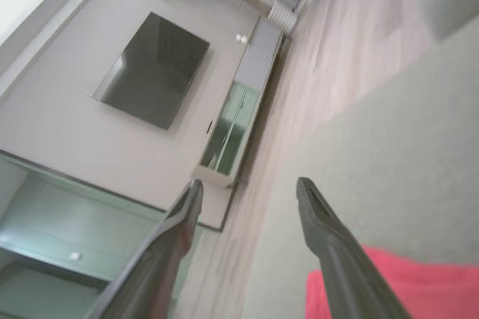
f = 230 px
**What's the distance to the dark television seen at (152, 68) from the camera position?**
236.2 cm

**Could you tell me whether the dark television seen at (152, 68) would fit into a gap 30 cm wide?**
No

